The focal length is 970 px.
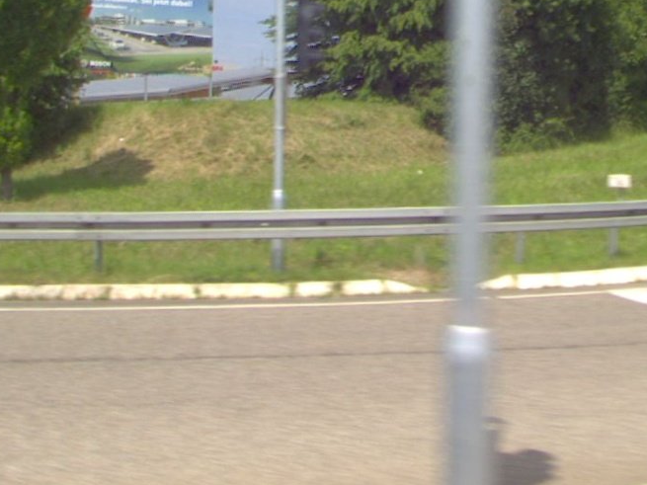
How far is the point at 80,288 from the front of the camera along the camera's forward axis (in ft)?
35.9

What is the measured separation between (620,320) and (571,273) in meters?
2.41

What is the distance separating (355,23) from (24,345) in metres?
24.1

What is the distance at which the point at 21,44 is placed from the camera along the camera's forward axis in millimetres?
16515

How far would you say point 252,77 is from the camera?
49.3 m

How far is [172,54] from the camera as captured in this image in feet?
109

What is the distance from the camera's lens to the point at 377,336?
8.53 metres

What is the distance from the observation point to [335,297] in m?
10.7

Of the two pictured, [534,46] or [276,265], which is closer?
[276,265]

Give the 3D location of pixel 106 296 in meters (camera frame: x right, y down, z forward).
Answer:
(-2.33, 0.55, 10.79)

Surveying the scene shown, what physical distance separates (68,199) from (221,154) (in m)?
3.96

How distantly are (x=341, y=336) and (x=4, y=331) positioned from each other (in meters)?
3.10

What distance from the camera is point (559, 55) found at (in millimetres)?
29045

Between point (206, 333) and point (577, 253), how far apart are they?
604 centimetres

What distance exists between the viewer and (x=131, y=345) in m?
8.32

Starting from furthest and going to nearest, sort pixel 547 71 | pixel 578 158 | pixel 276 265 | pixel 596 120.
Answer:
pixel 596 120 → pixel 547 71 → pixel 578 158 → pixel 276 265

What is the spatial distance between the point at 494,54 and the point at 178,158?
59.8 feet

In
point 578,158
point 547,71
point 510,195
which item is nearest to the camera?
point 510,195

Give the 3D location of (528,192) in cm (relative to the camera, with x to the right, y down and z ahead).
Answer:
(401, -94, 1862)

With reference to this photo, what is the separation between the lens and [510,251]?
48.0 feet

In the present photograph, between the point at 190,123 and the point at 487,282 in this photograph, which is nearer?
the point at 487,282

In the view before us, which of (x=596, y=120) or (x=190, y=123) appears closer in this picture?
(x=190, y=123)

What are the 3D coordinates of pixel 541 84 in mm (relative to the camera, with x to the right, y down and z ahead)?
(6595, -4586, 28641)
